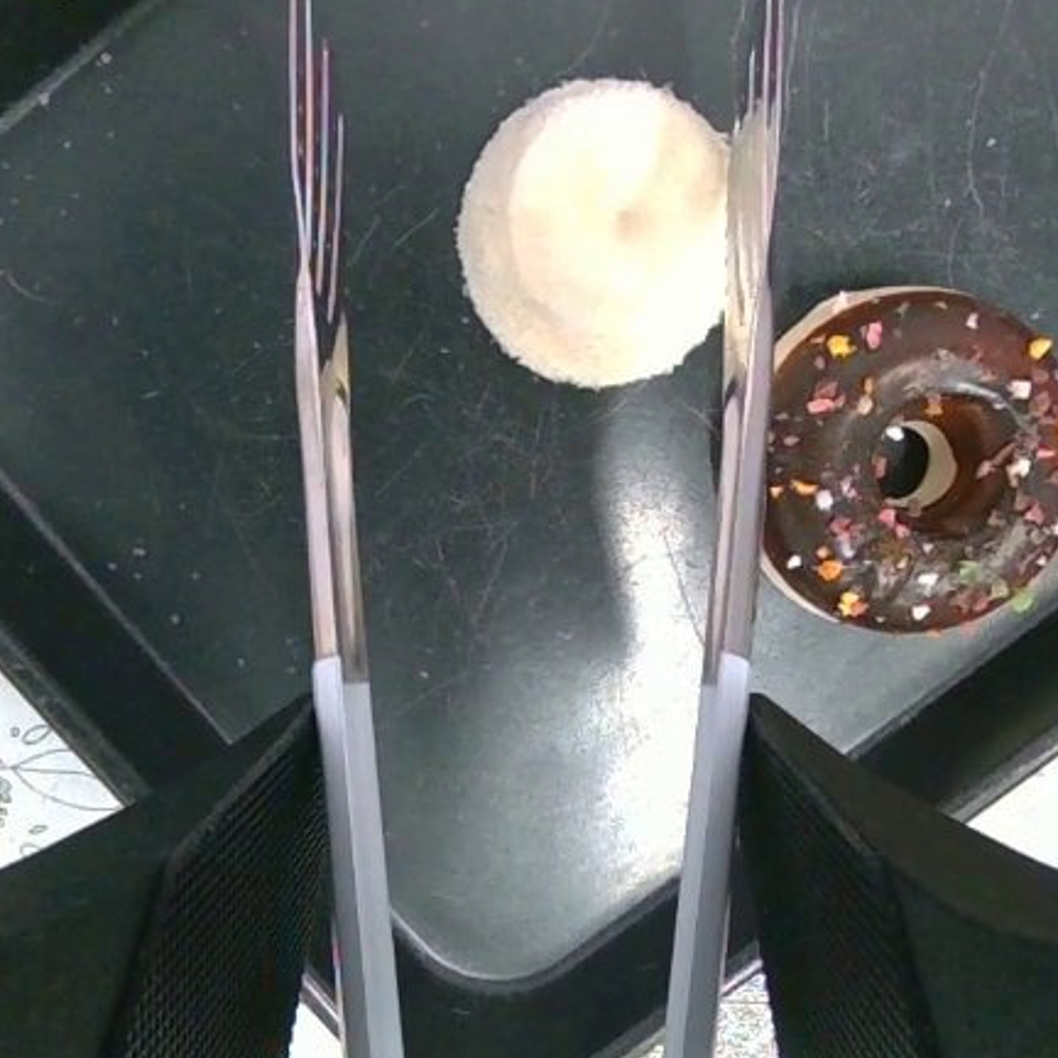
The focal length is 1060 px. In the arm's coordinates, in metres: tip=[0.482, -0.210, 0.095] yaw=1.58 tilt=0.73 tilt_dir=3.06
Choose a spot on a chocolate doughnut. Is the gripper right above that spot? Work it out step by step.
Chocolate doughnut: pixel (934, 451)
Where the gripper would land: (512, 605)
Error right in the image ≈ 0.084 m
Error up in the image ≈ 0.033 m
Image right, in the arm's axes = (cos(yaw), sin(yaw)) = (cos(1.58), sin(1.58)) = (-0.009, 1.000)
Image up, in the arm's axes = (-sin(yaw), cos(yaw)) = (-1.000, -0.009)
Move = error right * image right + error up * image up = 0.084 * (-0.009, 1.000) + 0.033 * (-1.000, -0.009) = (-0.034, 0.084) m
Goal = tip + move = (0.482, -0.210) + (-0.034, 0.084) = (0.448, -0.126) m
Length of the move = sqrt((-0.034)^2 + 0.084^2) = 0.091 m
Lined up (within 0.02 m)? 0.091 >= 0.02, so no
